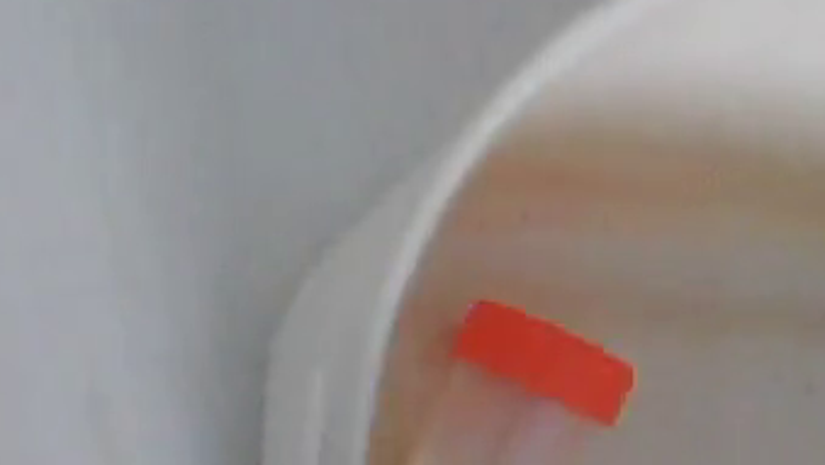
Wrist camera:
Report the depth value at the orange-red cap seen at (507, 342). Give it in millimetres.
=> 222 millimetres
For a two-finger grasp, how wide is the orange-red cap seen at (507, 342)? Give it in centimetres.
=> 1.3 centimetres
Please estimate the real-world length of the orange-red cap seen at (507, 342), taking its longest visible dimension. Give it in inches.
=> 1.3 inches
